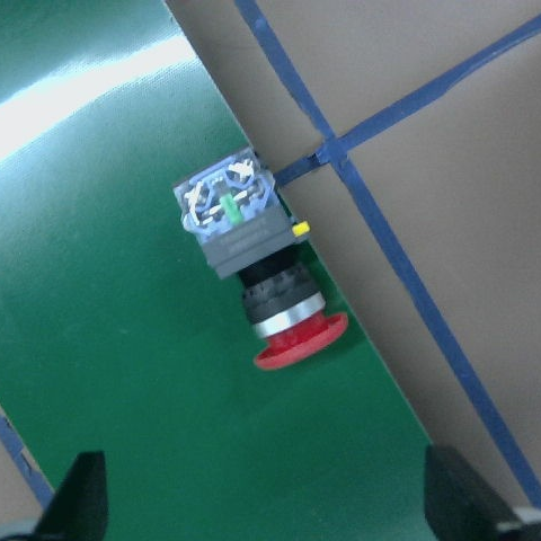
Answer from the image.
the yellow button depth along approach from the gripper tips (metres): 0.055
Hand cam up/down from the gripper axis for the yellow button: up
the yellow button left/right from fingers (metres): right 0.019
